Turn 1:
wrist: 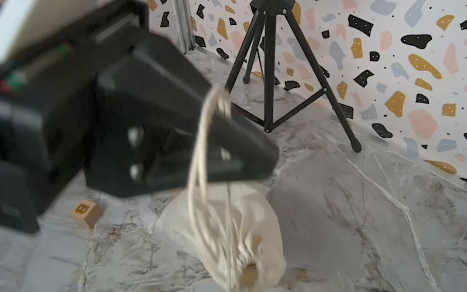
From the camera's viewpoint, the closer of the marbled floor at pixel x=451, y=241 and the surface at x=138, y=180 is the surface at x=138, y=180.
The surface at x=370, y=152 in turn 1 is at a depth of 576 mm.
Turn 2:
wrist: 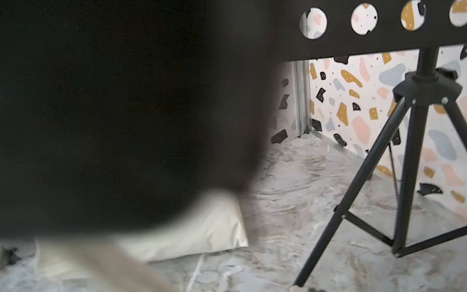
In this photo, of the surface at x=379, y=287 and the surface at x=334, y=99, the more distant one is the surface at x=334, y=99.
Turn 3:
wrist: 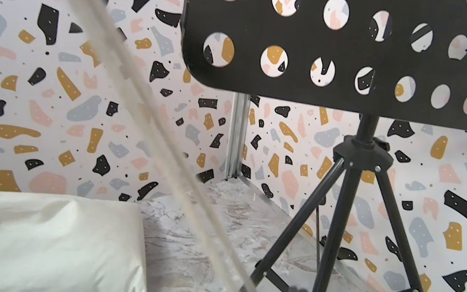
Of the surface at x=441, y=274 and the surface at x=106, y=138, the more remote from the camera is the surface at x=106, y=138.
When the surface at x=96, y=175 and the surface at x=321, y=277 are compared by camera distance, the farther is the surface at x=96, y=175.
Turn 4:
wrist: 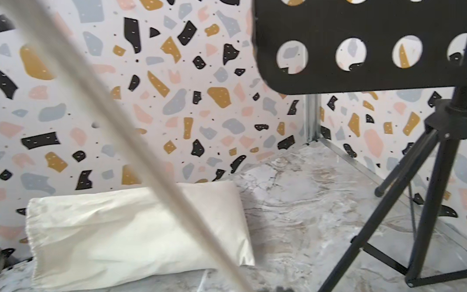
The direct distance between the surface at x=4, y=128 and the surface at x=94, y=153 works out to 139 mm.
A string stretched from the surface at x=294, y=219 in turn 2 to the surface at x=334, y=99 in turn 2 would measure 298 mm.
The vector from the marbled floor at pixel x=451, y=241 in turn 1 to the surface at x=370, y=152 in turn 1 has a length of 207 mm.
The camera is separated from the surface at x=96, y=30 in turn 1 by 127 mm.
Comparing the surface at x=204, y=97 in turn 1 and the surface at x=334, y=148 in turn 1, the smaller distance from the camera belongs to the surface at x=204, y=97 in turn 1.
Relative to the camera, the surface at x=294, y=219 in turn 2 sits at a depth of 542 mm.
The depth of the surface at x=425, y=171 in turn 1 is 534 mm.
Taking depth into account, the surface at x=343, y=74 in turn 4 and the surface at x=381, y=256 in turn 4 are 272 mm apart.
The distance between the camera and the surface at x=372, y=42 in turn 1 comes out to 536 mm.
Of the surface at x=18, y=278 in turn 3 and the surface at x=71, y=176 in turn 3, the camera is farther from the surface at x=71, y=176 in turn 3.
